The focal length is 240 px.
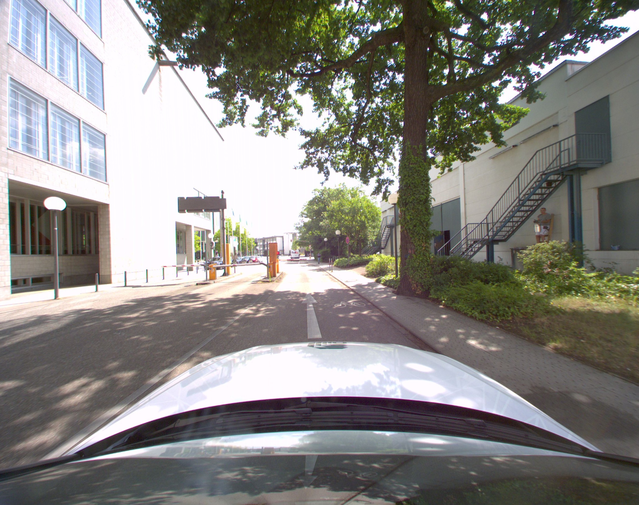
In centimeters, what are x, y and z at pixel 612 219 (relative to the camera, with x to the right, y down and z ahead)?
(1004, -109, 833)

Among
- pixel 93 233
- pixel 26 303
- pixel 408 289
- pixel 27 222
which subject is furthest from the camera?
pixel 93 233

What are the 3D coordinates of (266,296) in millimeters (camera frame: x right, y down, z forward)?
(-2030, 1558, 8379)

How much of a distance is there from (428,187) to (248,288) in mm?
7951

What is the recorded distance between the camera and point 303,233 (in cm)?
5815

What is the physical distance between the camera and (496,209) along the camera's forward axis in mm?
13232

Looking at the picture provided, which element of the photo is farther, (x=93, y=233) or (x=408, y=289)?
(x=93, y=233)

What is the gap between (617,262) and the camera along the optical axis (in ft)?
26.6

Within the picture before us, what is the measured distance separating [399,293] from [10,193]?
15328 mm

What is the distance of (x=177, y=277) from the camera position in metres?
18.2

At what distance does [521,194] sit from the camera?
10211 mm

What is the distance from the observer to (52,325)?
17.1 feet

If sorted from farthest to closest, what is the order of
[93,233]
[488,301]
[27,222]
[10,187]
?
[93,233]
[27,222]
[10,187]
[488,301]

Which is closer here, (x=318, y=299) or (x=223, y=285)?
(x=318, y=299)

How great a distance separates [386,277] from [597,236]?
7634mm

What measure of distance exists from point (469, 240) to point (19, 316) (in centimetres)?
1765

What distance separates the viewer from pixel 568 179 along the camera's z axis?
28.9ft

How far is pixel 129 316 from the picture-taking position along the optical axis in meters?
5.88

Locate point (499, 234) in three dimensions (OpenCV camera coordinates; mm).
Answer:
(9598, -881, 13073)

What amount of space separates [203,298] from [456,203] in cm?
1655

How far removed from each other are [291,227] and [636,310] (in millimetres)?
58207

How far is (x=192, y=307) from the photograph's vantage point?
6.96m

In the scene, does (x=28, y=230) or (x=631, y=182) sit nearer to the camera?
(x=631, y=182)
